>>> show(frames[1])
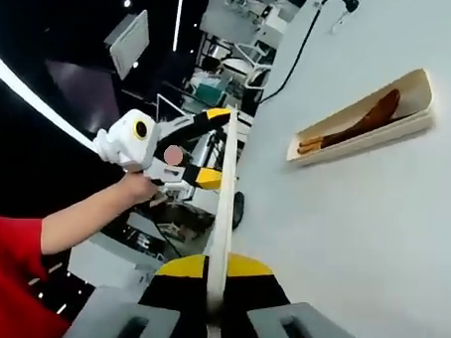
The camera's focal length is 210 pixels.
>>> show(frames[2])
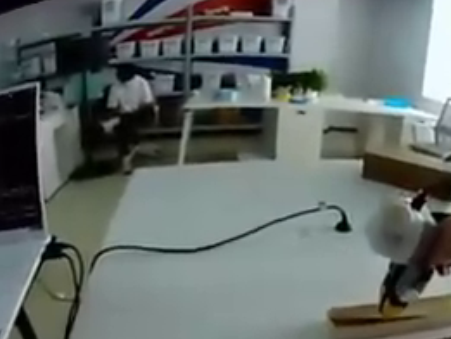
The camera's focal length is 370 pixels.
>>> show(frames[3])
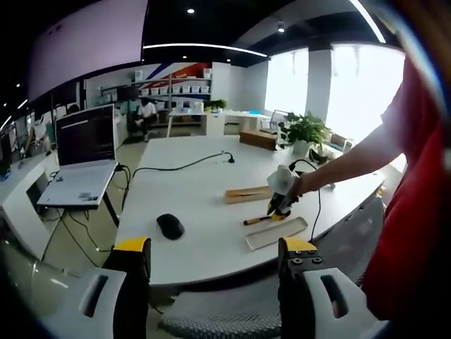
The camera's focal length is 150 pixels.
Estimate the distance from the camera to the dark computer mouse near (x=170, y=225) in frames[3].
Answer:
approximately 393 millimetres
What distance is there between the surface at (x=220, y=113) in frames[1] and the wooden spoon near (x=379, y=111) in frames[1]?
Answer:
approximately 215 millimetres
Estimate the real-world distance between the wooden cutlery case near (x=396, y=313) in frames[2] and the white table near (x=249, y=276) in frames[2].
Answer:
approximately 270 millimetres
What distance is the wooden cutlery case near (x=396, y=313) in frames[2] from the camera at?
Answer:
approximately 469 millimetres
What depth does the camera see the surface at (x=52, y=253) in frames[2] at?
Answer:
approximately 539 millimetres
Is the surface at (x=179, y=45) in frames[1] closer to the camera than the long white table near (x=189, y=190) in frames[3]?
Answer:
no
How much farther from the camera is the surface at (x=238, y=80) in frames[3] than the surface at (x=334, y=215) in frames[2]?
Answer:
4283 millimetres
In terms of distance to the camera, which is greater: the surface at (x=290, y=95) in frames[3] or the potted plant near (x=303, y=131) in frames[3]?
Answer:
the surface at (x=290, y=95) in frames[3]
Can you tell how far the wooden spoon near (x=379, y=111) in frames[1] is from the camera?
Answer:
approximately 173 millimetres
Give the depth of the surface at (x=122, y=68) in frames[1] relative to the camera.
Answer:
approximately 3303 millimetres
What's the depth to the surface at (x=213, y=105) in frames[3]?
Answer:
approximately 3368 millimetres
